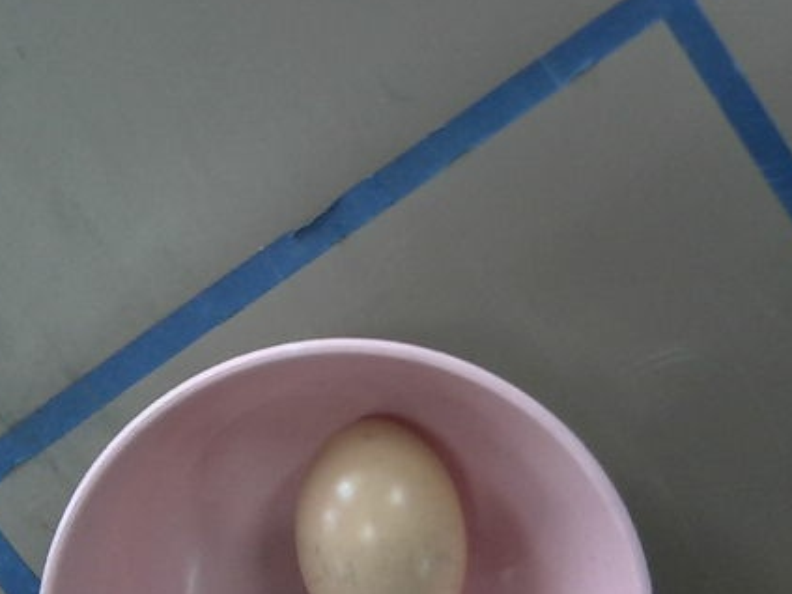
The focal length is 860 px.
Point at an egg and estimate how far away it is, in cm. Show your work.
Pixel: (380, 522)
Opposite edges: (298, 548), (462, 520)
Apparent size = √((462 - 298)² + (548 - 520)²) = 166 px
Physical size ≈ 4.2 cm
Depth = focal length × physical size / apparent size = 860 × 4.2 / 166 = 21.8 cm
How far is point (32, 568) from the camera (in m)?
0.244
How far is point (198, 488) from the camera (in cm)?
22.6
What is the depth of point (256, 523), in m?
0.236
